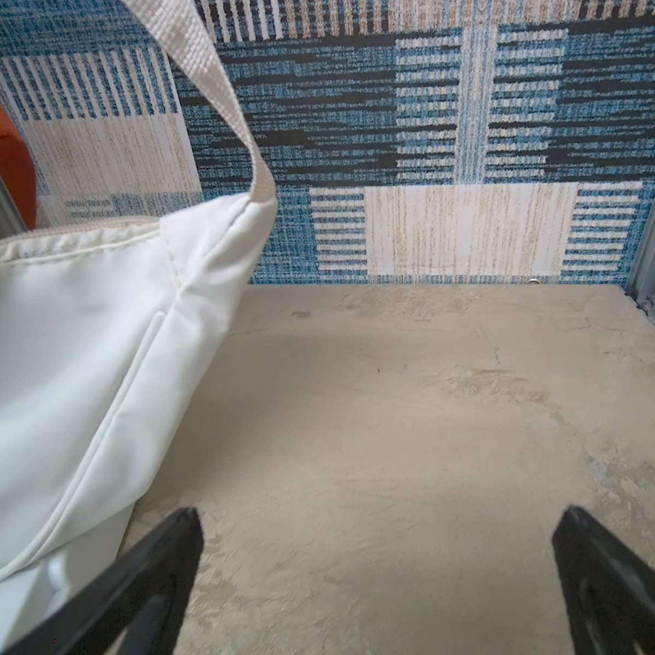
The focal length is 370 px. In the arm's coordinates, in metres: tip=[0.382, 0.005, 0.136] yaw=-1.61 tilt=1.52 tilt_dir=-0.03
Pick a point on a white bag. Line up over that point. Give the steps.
White bag: pixel (37, 353)
Where the gripper would land: below the image
Gap right in the image ≈ -0.136 m
Gap up in the image ≈ 0.063 m
Image right, in the arm's axes = (cos(yaw), sin(yaw)) = (cos(-1.61), sin(-1.61)) = (-0.039, -0.999)
Image up, in the arm's axes = (-sin(yaw), cos(yaw)) = (0.999, -0.039)
Move = gap right * image right + gap up * image up = -0.136 * (-0.039, -0.999) + 0.063 * (0.999, -0.039) = (0.068, 0.133) m
Target = tip + move = (0.382, 0.005) + (0.068, 0.133) = (0.450, 0.138) m
Length of the move = sqrt(0.068^2 + 0.133^2) = 0.149 m
Lined up before moving (within 0.02 m)? 0.149 >= 0.02, so no
